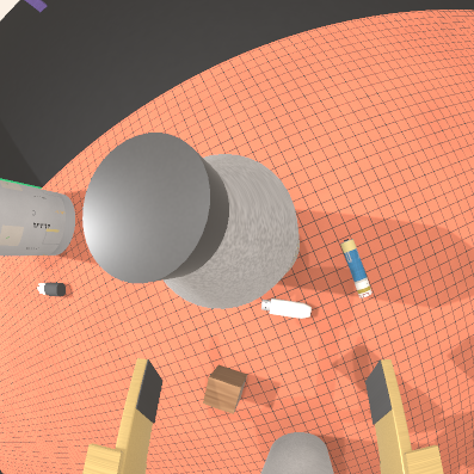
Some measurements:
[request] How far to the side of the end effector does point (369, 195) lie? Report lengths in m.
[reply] Right 0.08 metres
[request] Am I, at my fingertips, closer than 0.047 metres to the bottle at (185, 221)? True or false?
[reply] False
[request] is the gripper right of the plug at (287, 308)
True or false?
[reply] False
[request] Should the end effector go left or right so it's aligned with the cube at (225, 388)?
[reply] Left
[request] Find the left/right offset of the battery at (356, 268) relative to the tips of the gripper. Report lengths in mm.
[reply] Right 68 millimetres
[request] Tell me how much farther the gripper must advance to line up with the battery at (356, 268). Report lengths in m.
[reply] 0.09 metres
